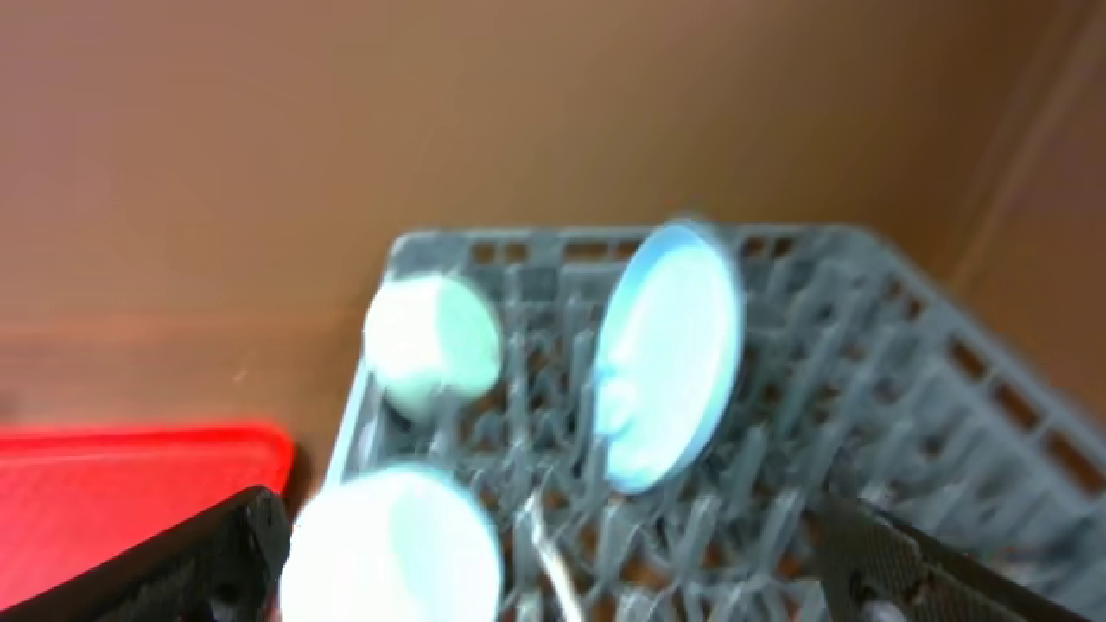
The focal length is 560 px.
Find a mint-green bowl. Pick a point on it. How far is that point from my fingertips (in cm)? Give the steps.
Where the fingertips would meet: pixel (546, 515), depth ≈ 9.5 cm
Mint-green bowl: pixel (432, 337), depth ≈ 40.0 cm
Ahead = object depth - fingertip depth = 40.0 - 9.5 = 30.5 cm
Right of the fingertips ≈ -8.1 cm
Down from the fingertips ≈ -1.5 cm
Total distance = √(ahead² + right² + down²) = √(30.5² + (-8.1)² + (-1.5)²) = 31.6 cm
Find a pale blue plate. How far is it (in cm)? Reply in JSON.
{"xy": [666, 353], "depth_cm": 41.1}
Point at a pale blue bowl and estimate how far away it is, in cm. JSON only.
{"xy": [398, 545], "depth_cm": 26.9}
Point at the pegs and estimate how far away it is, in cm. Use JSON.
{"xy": [813, 431], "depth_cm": 46.4}
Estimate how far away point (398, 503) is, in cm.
28.3
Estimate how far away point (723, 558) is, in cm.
38.0
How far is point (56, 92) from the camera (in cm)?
46.7
